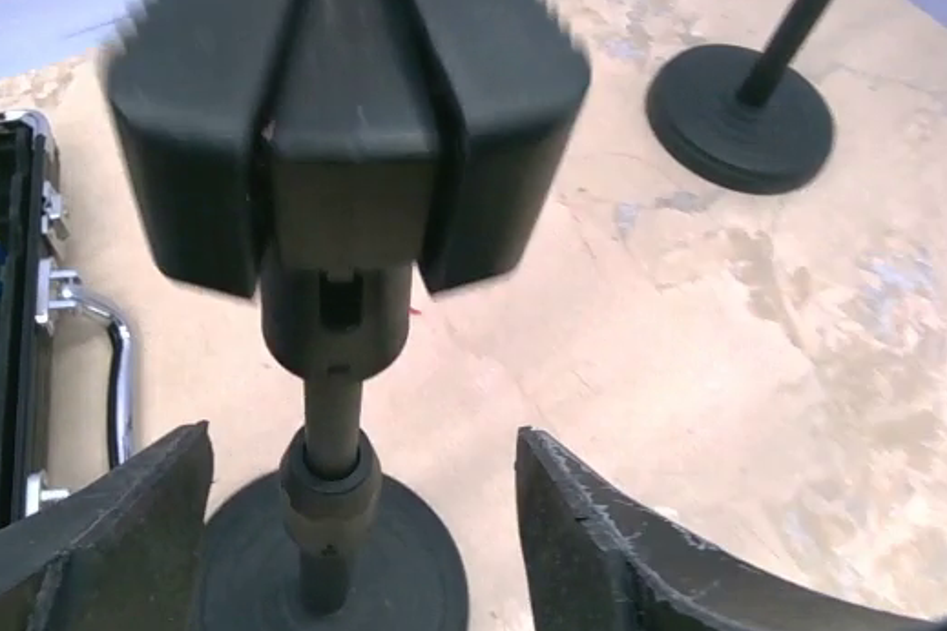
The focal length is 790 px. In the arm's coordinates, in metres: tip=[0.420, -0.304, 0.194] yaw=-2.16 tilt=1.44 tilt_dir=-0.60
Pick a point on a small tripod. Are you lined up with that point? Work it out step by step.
Small tripod: at (351, 73)
Spot straight below the gripper: (362, 445)
Error right in the picture ~ -0.004 m
Error up in the picture ~ -0.001 m
Picture right, in the arm's axes = (cos(yaw), sin(yaw)) = (cos(-2.16), sin(-2.16)) = (-0.556, -0.831)
Picture up, in the arm's axes = (-sin(yaw), cos(yaw)) = (0.831, -0.556)
Move = error right * picture right + error up * picture up = -0.004 * (-0.556, -0.831) + (-0.001) * (0.831, -0.556) = (0.001, 0.004) m
Target = tip + move = (0.420, -0.304) + (0.001, 0.004) = (0.421, -0.300) m
Distance to move = sqrt(0.001**2 + 0.004**2) = 0.004 m
Lined up (within 0.02 m)? 0.004 < 0.02, so yes
